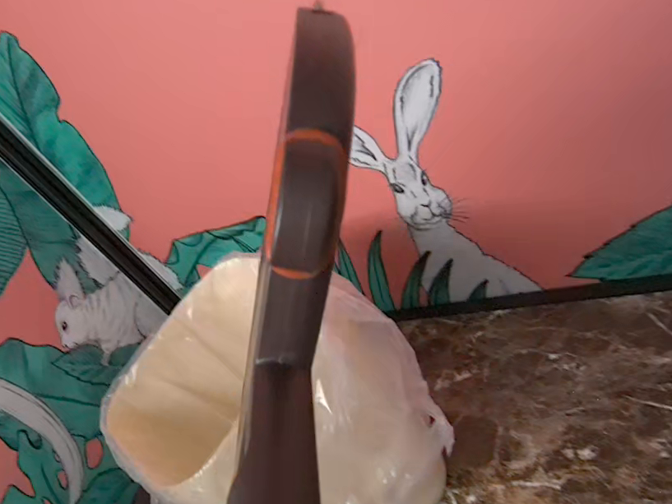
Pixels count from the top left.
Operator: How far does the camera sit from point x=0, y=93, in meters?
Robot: 0.794 m
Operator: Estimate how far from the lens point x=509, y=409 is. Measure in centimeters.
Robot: 58.2 cm
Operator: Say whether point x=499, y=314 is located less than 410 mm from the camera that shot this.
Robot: No
